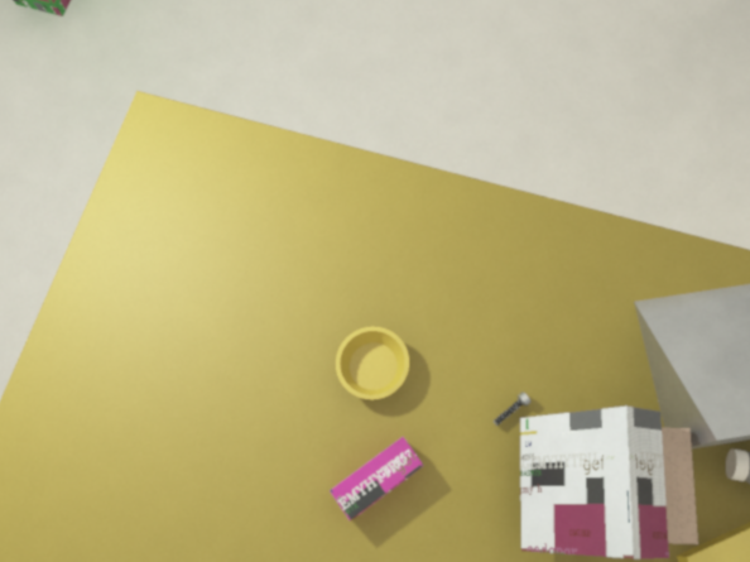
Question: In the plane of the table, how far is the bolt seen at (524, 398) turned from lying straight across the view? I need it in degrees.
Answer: 38°.

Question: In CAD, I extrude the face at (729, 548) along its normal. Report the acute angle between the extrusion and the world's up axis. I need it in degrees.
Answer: 0°.

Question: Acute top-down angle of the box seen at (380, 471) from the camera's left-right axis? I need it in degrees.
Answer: 35°.

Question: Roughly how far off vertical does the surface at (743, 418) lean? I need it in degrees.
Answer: 51°.

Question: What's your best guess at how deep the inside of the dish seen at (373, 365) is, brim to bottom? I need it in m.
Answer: 0.02 m.

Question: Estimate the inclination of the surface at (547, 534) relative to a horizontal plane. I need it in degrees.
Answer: 54°.

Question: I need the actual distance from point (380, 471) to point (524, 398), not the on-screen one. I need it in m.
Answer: 0.17 m.

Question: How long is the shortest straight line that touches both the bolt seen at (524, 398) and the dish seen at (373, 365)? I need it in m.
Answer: 0.10 m.

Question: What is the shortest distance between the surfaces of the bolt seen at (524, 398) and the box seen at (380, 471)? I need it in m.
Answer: 0.09 m.

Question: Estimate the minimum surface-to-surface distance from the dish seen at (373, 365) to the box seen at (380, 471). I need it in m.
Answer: 0.04 m.

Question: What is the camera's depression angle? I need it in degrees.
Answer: 73°.

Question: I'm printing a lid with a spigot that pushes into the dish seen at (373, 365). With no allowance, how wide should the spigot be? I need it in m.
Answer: 0.07 m.

